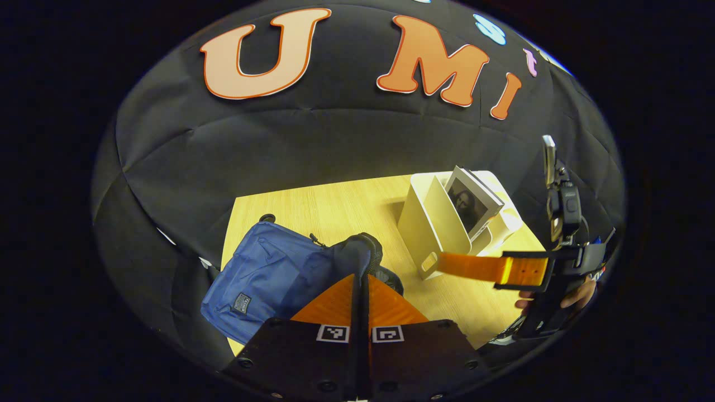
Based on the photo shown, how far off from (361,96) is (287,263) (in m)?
0.469

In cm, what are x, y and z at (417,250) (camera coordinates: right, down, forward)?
(15.5, 13.4, 42.3)

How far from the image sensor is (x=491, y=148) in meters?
0.657

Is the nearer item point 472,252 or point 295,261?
point 295,261

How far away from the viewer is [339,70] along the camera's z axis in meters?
0.295

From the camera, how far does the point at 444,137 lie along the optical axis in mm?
548

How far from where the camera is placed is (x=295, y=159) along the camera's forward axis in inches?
20.18

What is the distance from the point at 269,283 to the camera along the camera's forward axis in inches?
11.33

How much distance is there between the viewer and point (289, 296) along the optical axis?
0.916ft

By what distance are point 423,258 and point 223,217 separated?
2.283 ft

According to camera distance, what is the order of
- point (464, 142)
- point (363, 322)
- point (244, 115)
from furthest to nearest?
point (464, 142)
point (244, 115)
point (363, 322)

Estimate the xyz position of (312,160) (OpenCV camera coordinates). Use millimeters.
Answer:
(-139, -155, 532)

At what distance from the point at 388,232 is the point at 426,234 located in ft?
0.512

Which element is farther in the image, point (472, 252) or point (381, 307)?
point (472, 252)

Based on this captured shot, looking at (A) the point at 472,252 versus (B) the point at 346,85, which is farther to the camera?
(A) the point at 472,252

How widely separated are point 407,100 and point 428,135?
181 millimetres

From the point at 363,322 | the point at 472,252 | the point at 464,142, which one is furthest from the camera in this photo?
the point at 464,142

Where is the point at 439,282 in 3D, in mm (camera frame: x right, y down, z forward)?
(220, 235, 395)

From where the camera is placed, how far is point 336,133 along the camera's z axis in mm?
462

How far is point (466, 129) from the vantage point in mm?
530

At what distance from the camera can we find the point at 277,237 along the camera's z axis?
1.173 ft

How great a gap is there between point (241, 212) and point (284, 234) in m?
0.286

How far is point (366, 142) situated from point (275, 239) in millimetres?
397
